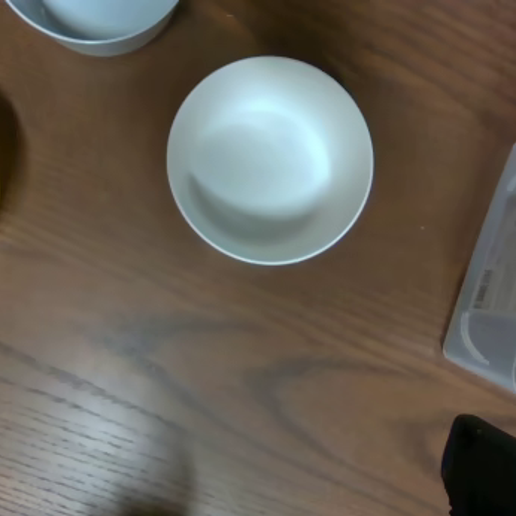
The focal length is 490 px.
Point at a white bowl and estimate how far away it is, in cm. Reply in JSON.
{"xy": [270, 140], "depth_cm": 32.1}
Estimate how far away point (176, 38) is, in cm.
32.1
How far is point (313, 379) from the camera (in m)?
0.324
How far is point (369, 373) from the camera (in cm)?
32.6
